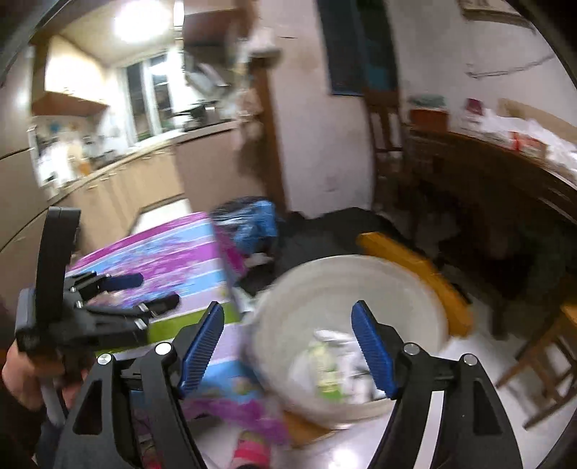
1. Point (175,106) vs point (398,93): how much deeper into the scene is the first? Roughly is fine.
1222 mm
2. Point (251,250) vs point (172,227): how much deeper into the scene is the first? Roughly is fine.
529 mm
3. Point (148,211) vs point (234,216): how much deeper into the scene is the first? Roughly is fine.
1428 mm
